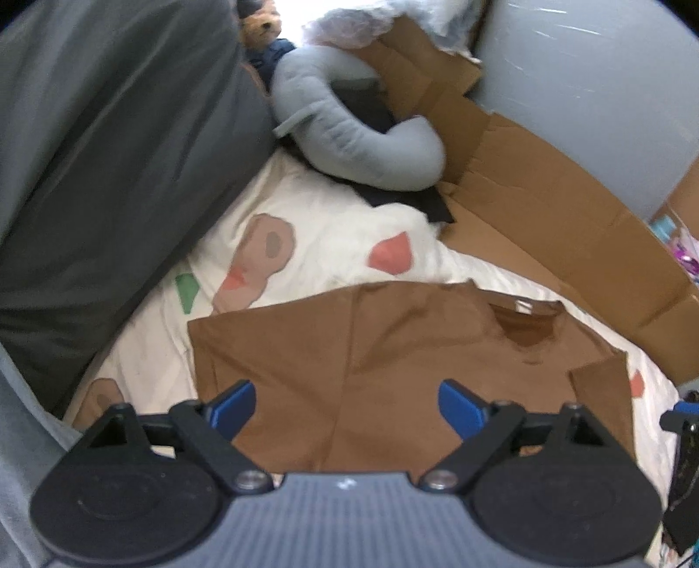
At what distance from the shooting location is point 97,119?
19.7 centimetres

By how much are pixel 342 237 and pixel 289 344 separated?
147mm

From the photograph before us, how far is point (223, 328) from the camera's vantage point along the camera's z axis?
1.172 ft

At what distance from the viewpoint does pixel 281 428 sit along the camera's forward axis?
31.5cm

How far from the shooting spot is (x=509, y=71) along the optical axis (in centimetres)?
37.1

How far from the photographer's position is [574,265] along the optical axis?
50.3 centimetres

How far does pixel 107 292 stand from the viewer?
0.291 meters

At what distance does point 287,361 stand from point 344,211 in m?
0.206

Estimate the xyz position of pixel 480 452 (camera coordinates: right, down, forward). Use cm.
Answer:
(3.2, 3.5, 6.7)

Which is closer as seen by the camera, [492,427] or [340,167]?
[492,427]

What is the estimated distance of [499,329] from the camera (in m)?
0.429

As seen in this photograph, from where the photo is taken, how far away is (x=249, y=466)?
6.4 cm

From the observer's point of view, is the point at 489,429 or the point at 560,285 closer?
the point at 489,429

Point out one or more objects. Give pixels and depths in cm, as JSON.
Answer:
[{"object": "dark grey pillow", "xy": [109, 175], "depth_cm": 23.8}]

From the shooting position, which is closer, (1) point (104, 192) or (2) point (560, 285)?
(1) point (104, 192)

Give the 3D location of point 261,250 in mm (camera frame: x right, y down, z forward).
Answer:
(-107, -72, 393)

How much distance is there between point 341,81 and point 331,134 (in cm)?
14.9

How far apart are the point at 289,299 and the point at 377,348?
0.122 metres
